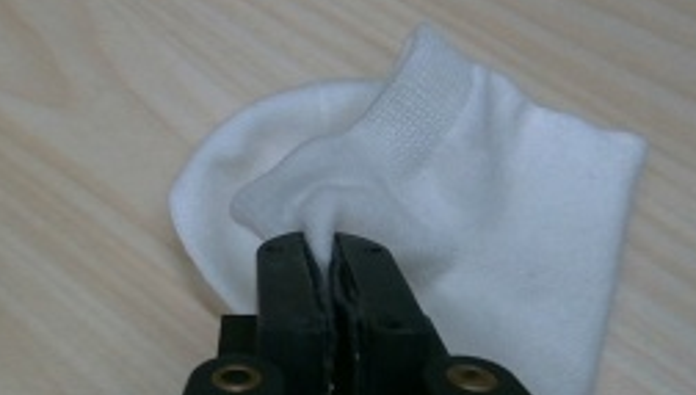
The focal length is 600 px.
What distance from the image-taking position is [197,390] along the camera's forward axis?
65 mm

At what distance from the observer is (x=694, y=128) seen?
16.7cm

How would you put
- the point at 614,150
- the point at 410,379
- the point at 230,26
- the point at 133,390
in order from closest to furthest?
1. the point at 410,379
2. the point at 133,390
3. the point at 614,150
4. the point at 230,26

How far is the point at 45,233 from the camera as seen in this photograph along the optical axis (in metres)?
0.137

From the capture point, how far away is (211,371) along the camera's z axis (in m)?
0.069

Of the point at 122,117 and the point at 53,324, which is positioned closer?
the point at 53,324

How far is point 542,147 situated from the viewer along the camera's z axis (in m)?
0.144

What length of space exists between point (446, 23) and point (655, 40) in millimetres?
56

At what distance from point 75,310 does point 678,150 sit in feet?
0.502

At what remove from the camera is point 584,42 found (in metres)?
0.175

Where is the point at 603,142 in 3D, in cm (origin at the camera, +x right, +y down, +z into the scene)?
(5.7, -1.2, 14.7)

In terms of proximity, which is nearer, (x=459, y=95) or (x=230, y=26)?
(x=459, y=95)

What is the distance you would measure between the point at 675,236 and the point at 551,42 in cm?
6.0

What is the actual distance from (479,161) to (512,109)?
18mm

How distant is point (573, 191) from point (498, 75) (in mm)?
32

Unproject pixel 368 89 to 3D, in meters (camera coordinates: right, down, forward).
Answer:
(0.004, -0.026, 0.154)

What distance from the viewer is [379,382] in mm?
74

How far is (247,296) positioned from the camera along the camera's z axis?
0.124m

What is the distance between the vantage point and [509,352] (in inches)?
4.71

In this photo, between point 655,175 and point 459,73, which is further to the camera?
point 655,175

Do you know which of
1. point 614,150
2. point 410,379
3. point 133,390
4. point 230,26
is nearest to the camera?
point 410,379

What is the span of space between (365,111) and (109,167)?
0.215ft

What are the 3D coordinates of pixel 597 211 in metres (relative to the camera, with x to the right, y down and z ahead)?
(0.053, 0.003, 0.138)
